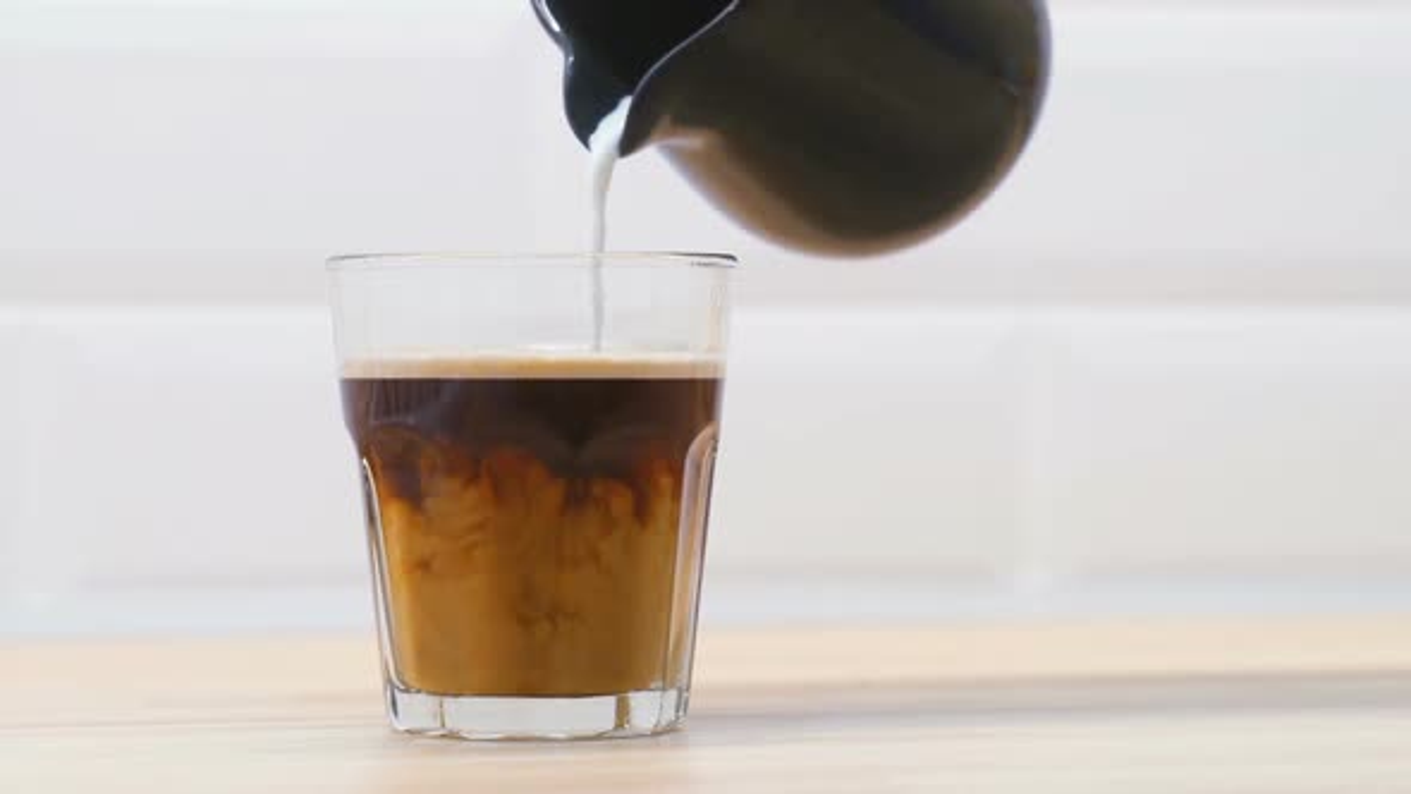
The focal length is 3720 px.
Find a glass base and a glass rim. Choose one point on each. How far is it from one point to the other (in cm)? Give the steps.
Glass base: at (536, 716), depth ≈ 75.2 cm
Glass rim: at (527, 261), depth ≈ 74.9 cm
Difference across the image ≈ 9.2 cm
Depth difference = 75.2 - 74.9 = 0.3 cm
Straight-line distance = sqrt(difference across the image^2 + depth difference^2) = sqrt(9.2^2 + 0.3^2) = 9.2 cm
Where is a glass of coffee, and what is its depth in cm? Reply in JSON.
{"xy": [536, 484], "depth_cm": 75.9}
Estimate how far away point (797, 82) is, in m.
0.783
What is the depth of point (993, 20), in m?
0.807
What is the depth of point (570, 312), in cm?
75.3
